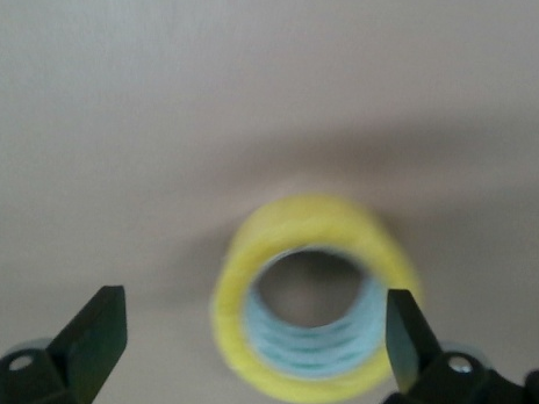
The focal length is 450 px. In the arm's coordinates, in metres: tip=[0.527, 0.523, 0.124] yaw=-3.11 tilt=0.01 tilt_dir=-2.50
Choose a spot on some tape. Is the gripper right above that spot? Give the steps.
Tape: at (328, 363)
Spot straight below the gripper: (267, 240)
Gap right in the picture ≈ 0.032 m
Gap up in the picture ≈ -0.074 m
Picture right, in the arm's axes = (cos(yaw), sin(yaw)) = (cos(-3.11), sin(-3.11)) = (-1.000, -0.032)
Picture up, in the arm's axes = (-sin(yaw), cos(yaw)) = (0.032, -1.000)
Move = gap right × picture right + gap up × picture up = 0.032 × (-1.000, -0.032) + (-0.074) × (0.032, -1.000) = (-0.034, 0.073) m
Target = tip + move = (0.527, 0.523) + (-0.034, 0.073) = (0.493, 0.596) m
Distance to move = √((-0.034)² + 0.073²) = 0.081 m
Lined up (within 0.02 m)? 0.081 ≥ 0.02, so no
